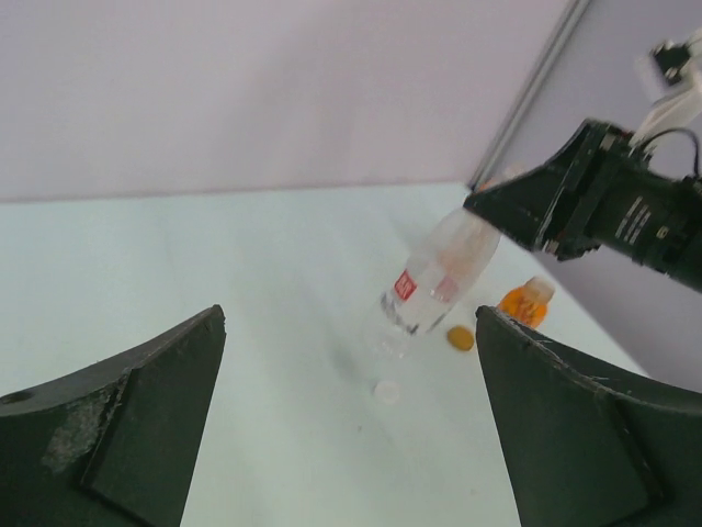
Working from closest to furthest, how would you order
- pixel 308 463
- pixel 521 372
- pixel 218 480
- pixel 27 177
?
pixel 521 372 < pixel 218 480 < pixel 308 463 < pixel 27 177

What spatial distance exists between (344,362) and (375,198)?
0.406m

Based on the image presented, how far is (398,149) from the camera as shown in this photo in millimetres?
860

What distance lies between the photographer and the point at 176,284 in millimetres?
566

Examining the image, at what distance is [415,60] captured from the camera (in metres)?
0.727

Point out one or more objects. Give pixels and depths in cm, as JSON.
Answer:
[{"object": "orange cap", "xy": [460, 338], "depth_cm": 63.5}, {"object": "pale cap", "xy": [385, 390], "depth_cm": 54.0}, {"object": "short orange bottle", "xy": [524, 304], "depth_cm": 61.0}]

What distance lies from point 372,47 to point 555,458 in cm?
69.8

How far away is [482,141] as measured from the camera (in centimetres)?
95.7

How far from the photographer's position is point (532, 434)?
0.103 meters

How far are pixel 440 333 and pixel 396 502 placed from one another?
0.848 feet

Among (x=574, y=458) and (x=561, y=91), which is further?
(x=561, y=91)

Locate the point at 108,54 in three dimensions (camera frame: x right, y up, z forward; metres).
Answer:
(-0.303, 0.260, 0.521)

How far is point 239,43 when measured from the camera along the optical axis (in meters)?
0.581

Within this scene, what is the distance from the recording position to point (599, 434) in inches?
2.96

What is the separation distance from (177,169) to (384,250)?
36.2 cm

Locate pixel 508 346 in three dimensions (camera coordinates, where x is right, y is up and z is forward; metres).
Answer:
(0.043, -0.022, 0.119)

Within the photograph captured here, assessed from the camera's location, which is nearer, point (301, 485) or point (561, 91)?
point (301, 485)

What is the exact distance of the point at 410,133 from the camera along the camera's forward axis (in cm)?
84.2
